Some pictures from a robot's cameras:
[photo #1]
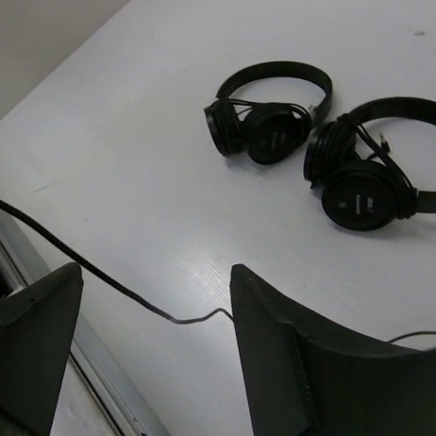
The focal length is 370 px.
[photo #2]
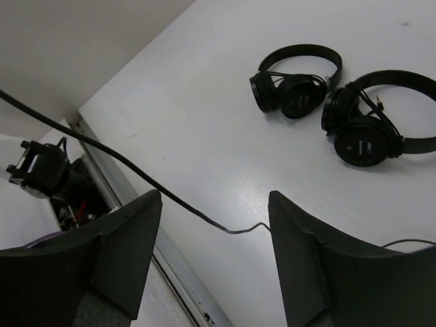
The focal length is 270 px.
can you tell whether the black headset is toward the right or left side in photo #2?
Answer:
right
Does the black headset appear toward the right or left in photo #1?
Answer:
right
